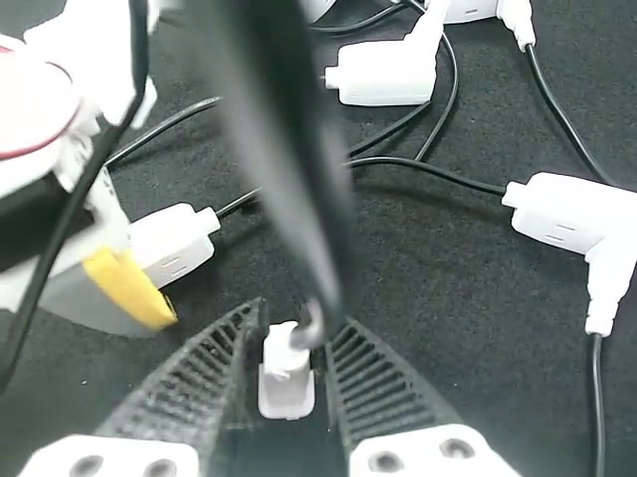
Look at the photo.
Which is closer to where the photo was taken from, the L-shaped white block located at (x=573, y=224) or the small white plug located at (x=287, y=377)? The small white plug.
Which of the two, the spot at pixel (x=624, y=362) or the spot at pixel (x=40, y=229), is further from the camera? The spot at pixel (x=624, y=362).
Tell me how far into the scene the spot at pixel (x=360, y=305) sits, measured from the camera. About 19.3 cm.
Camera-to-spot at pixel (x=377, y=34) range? About 25.1 cm.
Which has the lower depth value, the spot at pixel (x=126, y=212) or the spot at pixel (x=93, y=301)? The spot at pixel (x=93, y=301).
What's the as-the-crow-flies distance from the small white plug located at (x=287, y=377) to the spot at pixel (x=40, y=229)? About 7.2 cm.
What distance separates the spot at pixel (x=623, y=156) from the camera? About 21.4 cm.
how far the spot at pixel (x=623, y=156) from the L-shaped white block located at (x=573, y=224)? About 6.2 cm.
